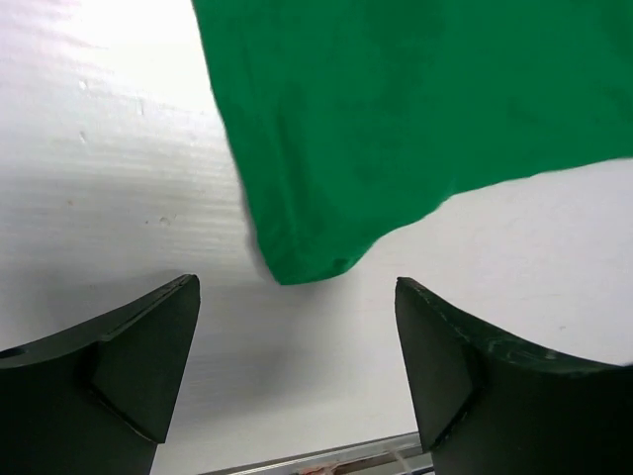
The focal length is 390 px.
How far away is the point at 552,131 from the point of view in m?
0.218

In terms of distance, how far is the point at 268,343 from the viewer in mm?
190

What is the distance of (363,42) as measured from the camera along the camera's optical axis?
0.162m

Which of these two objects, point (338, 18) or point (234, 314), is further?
point (234, 314)

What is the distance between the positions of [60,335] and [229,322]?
0.309 feet

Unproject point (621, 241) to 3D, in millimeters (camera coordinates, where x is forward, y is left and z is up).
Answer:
(278, -226, 0)

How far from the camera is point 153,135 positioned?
0.146 m

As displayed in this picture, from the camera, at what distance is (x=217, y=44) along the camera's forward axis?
0.472 feet

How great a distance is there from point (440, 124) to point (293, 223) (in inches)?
3.47

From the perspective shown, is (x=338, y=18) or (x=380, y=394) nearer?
(x=338, y=18)

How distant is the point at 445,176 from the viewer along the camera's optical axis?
0.653 ft

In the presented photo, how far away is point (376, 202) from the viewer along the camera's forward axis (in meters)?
0.185

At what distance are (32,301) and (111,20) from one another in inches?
4.19

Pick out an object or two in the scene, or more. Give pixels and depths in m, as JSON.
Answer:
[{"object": "table", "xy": [99, 60], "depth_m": 0.133}]

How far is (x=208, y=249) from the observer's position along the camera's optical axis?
16.6 centimetres

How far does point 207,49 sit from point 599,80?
0.219 m

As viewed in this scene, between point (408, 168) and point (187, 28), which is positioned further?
point (408, 168)

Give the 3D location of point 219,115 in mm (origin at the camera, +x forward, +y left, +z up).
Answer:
(153, 35, 50)
